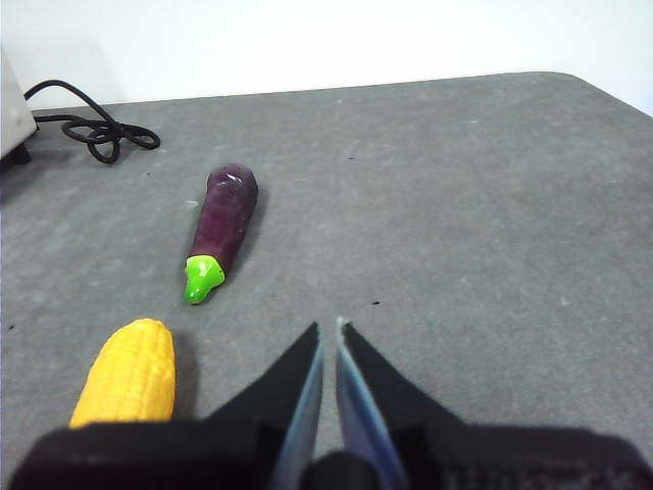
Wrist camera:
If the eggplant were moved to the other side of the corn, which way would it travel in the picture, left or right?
Left

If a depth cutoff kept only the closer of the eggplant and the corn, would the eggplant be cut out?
Yes

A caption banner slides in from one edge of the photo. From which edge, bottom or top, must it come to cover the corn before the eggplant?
Bottom

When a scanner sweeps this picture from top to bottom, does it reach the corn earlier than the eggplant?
No

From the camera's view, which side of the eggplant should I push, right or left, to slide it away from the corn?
Left

